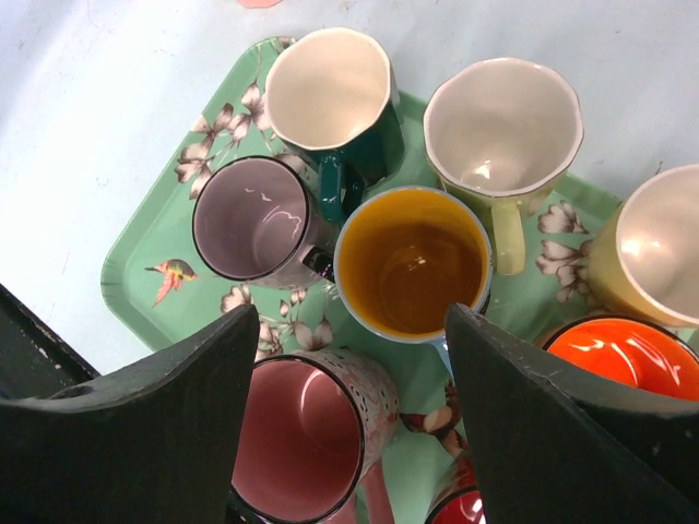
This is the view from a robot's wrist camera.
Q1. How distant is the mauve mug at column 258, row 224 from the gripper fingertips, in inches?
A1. about 9.5 in

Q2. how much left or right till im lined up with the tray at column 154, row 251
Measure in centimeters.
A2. left: 19.2 cm

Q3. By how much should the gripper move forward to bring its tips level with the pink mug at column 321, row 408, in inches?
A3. about 1.6 in

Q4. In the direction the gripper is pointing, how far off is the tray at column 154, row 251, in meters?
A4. about 0.188 m

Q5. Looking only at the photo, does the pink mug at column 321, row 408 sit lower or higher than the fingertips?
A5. lower

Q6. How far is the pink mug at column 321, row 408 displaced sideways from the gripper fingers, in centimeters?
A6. left: 2.4 cm

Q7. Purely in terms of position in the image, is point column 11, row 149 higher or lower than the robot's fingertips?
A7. higher

